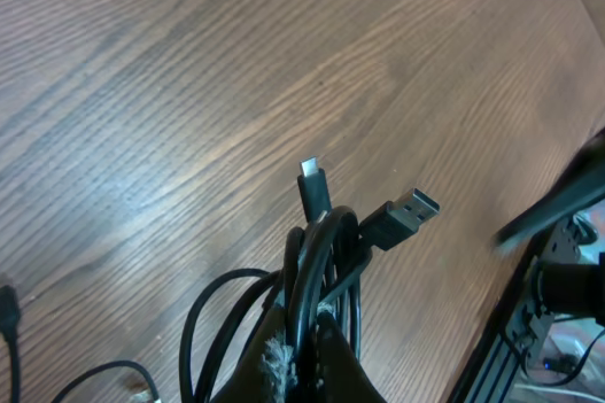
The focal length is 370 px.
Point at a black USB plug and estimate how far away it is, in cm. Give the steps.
Pixel: (392, 224)
Endpoints: (368, 242), (427, 196)
Size in the image = √((427 - 368)² + (242 - 196)²) = 75 px
Real size ≈ 2.7 cm
Depth = focal length · real size / size in the image = 370 · 2.7 / 75 = 13.3 cm
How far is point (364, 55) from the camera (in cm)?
41.8
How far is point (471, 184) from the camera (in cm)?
47.8
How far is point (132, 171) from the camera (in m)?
0.287
